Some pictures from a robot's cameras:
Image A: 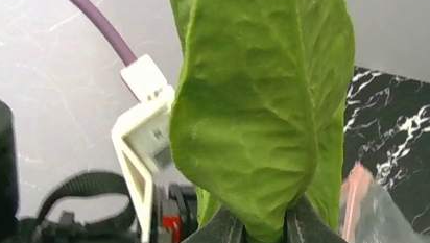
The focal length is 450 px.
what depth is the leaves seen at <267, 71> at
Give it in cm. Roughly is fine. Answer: 9 centimeters.
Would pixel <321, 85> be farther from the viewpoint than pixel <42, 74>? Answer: No.
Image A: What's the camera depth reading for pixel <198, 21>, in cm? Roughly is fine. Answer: 8 centimeters.
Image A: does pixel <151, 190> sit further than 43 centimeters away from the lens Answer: No.
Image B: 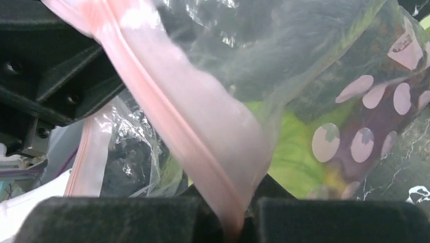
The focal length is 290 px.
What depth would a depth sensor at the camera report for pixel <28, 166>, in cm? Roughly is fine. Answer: 70 centimeters.
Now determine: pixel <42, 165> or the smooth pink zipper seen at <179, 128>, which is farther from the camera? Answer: Pixel <42, 165>.
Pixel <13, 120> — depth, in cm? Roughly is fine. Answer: 14 centimeters.
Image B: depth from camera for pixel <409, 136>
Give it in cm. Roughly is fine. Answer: 34 centimeters.
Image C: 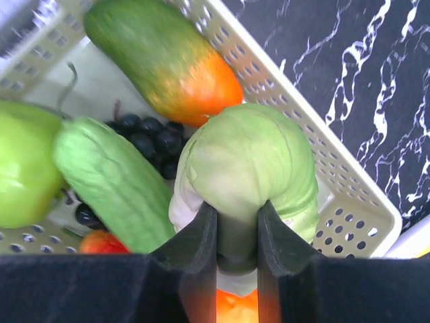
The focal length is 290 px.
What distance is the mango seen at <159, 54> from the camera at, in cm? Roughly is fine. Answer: 20 centimeters.
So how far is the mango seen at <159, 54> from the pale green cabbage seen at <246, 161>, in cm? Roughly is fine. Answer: 11 centimeters.
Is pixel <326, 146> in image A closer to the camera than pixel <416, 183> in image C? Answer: Yes.
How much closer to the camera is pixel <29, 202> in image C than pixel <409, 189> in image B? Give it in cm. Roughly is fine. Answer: 15 centimeters.
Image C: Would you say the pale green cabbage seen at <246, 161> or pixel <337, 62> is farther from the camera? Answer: Pixel <337, 62>.
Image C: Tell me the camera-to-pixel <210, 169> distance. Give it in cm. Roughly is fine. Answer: 13 centimeters.
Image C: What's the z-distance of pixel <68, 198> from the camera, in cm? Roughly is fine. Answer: 25 centimeters.
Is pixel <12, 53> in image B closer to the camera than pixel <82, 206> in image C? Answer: Yes.
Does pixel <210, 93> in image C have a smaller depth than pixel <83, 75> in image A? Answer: Yes.
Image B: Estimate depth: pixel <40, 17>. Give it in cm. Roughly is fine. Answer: 11 centimeters.
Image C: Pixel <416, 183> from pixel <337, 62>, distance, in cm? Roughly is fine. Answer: 18 centimeters.
